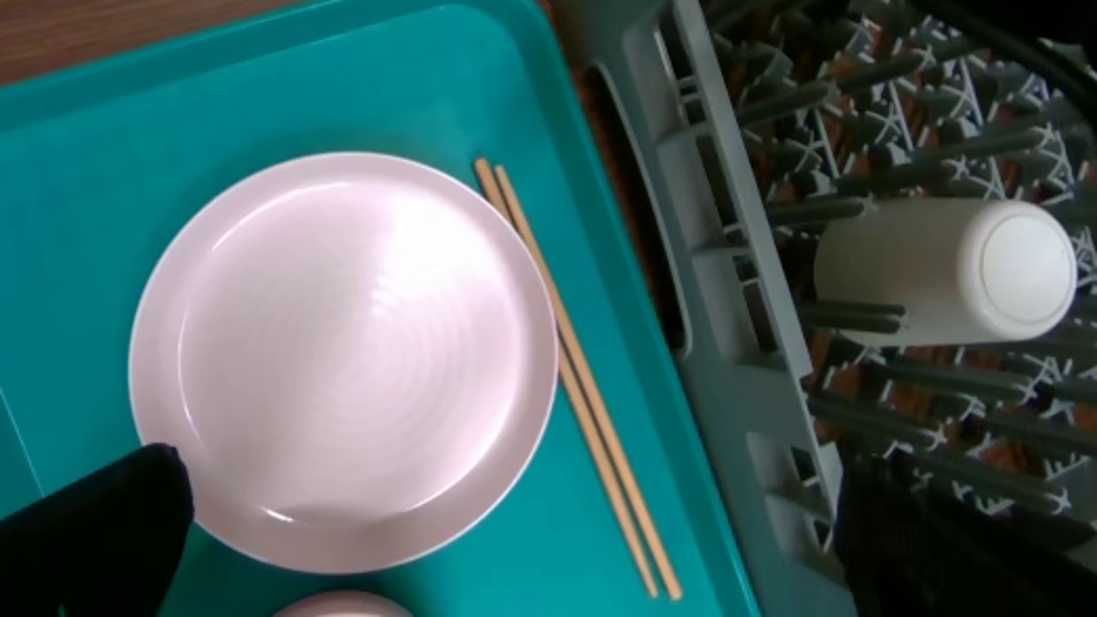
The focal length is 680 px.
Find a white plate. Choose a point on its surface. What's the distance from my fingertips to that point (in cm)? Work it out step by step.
Where the fingertips would meet: at (509, 482), depth ≈ 9.5 cm
White plate: at (342, 368), depth ≈ 31.8 cm
Ahead = object depth - fingertip depth = 31.8 - 9.5 = 22.3 cm
Right of the fingertips ≈ -8.0 cm
Down from the fingertips ≈ 2.6 cm
Distance = sqrt(ahead^2 + right^2 + down^2) = sqrt(22.3^2 + (-8.0)^2 + 2.6^2) = 23.8 cm
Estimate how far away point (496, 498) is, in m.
0.315
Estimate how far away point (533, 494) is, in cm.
34.0
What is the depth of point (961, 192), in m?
0.385
